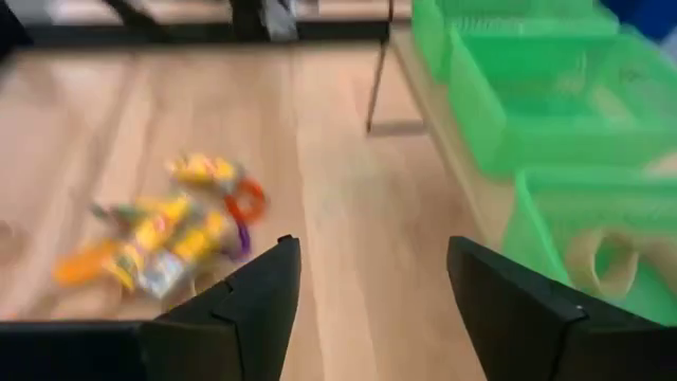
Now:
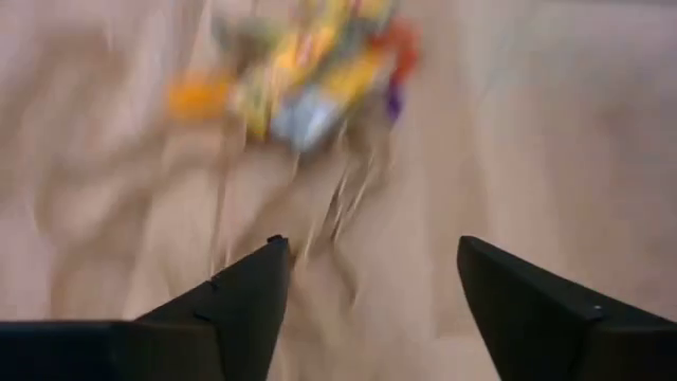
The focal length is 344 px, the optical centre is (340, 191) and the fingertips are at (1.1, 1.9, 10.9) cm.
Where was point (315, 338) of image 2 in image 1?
out of view
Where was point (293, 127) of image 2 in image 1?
[154, 280]
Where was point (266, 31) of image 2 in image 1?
[136, 207]
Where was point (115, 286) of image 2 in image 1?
out of view
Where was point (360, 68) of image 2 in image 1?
[209, 226]
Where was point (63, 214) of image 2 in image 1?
out of view
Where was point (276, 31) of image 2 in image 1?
[144, 207]
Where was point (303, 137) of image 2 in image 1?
[161, 287]
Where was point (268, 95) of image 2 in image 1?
[135, 257]
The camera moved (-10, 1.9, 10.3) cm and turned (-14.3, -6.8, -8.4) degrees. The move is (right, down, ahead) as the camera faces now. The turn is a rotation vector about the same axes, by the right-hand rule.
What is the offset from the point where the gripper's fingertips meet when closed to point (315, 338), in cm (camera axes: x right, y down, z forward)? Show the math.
Same point in image 1: out of view, so can't triangulate
Depth ≈ 19.6 cm
Right of the camera = (x - centre x) × depth / focal length = (315 - 340) × 19.6 / 344 = -1.4 cm
Down from the camera = (y - centre y) × depth / focal length = (338 - 191) × 19.6 / 344 = 8.4 cm
Offset = (right, down, depth) - fingertips = (-1.4, 8.4, 19.6) - (1.1, 1.9, 10.9) = (-2.5, 6.5, 8.7) cm
Would closing now pinch that exact spot? no
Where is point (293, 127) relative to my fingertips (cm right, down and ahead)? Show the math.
Same point in image 1: (154, 280)
Lens distortion: small
With the camera's turn undone = (154, 280) rotated by (14.3, 6.8, 8.4) degrees = (203, 167)
Parallax in x = 203 - 293 = -90 px
Pixels from centre = 203 - 340 = -137 px
Depth = (focal length × move right - pixels from centre × move ahead) / parallax = (344 × (-10) - (-137) × 10.3) / (-90) = (-3440 - (-1411.1)) / (-90) = -2028.9 / (-90) = 22.5 cm
Right of the camera = (x - centre x) × depth / focal length = (293 - 340) × 22.5 / 344 = -3.1 cm
Down from the camera = (y - centre y) × depth / focal length = (127 - 191) × 22.5 / 344 = -4.2 cm
Offset = (right, down, depth) - fingertips = (-3.1, -4.2, 22.5) - (1.1, 1.9, 10.9) = (-4.2, -6.1, 11.6) cm
Would closing now pinch that exact spot? no
